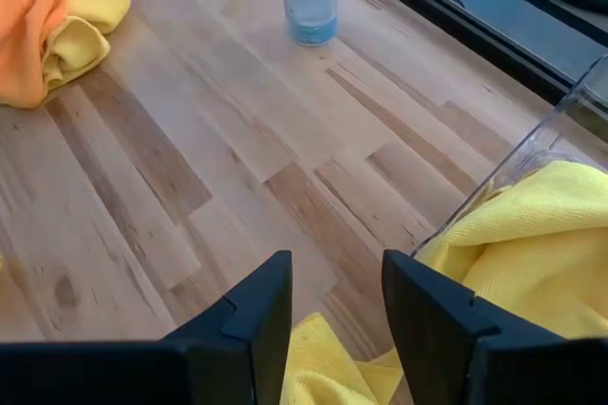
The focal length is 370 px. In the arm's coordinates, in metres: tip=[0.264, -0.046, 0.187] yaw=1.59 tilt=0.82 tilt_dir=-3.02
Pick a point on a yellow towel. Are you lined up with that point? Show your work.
Yellow towel: pixel (554, 253)
Where the gripper would land, going straight down: (347, 338)
Error right in the picture ~ 0.124 m
Error up in the picture ~ 0.037 m
Picture right, in the arm's axes = (cos(yaw), sin(yaw)) = (cos(1.59), sin(1.59)) = (-0.019, 1.000)
Picture up, in the arm's axes = (-sin(yaw), cos(yaw)) = (-1.000, -0.019)
Move = error right * picture right + error up * picture up = 0.124 * (-0.019, 1.000) + 0.037 * (-1.000, -0.019) = (-0.039, 0.123) m
Target = tip + move = (0.264, -0.046) + (-0.039, 0.123) = (0.225, 0.077) m
Length of the move = sqrt((-0.039)**2 + 0.123**2) = 0.129 m
Lined up (within 0.02 m)? 0.129 >= 0.02, so no
